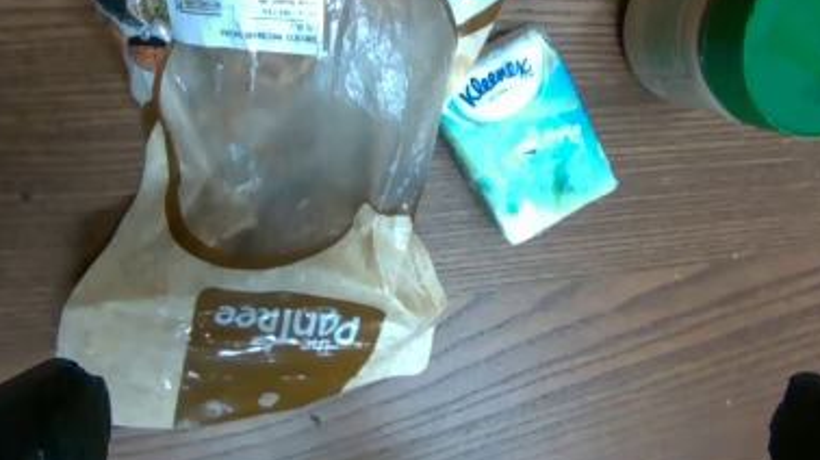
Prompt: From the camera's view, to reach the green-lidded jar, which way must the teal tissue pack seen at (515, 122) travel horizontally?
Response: right

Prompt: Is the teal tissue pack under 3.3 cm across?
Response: no

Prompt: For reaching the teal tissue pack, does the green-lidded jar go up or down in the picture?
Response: down

